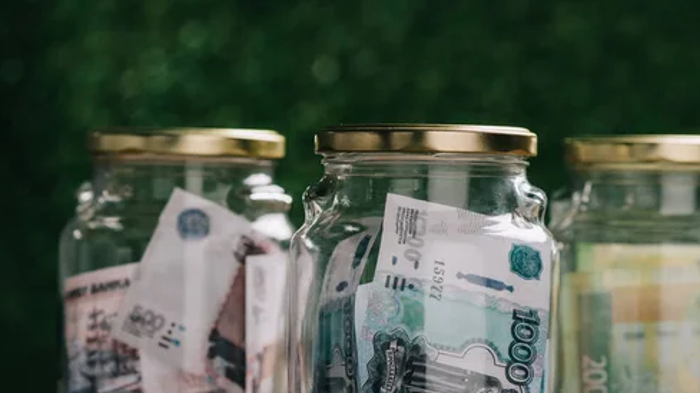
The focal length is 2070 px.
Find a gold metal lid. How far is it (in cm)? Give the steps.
Position in the image: (424, 140)
Edge pixels: (315, 137), (536, 140)
Size in the image = sqrt((536 - 315)^2 + (140 - 137)^2) = 221 px
Actual size: about 8.1 cm
Depth = focal length * actual size / size in the image = 2070 * 8.1 / 221 = 75.9 cm
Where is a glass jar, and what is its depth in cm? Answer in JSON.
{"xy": [421, 333], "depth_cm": 76.4}
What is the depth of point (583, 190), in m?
0.876
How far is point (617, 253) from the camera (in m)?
0.853
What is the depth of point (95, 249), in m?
0.868
